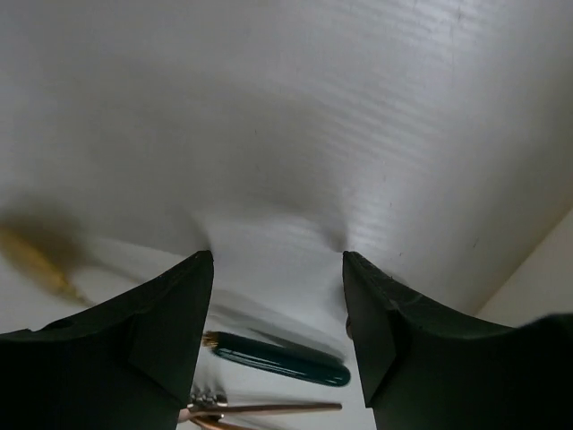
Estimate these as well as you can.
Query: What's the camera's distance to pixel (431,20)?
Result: Roughly 106 mm.
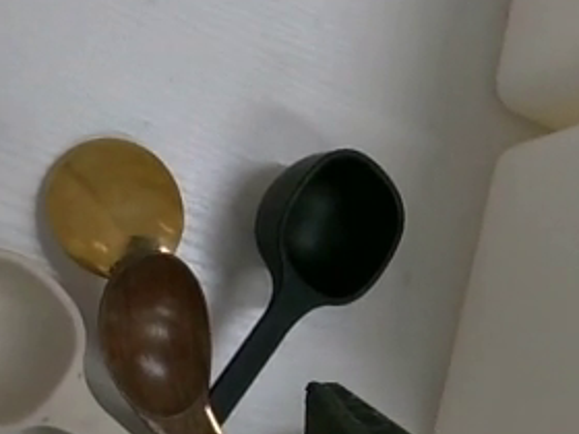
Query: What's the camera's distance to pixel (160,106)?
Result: Roughly 264 mm.
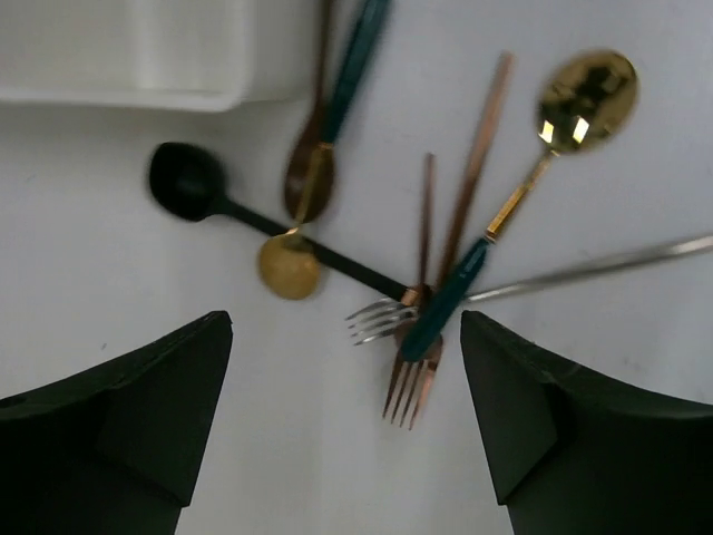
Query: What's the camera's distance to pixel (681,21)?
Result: Roughly 189 mm.
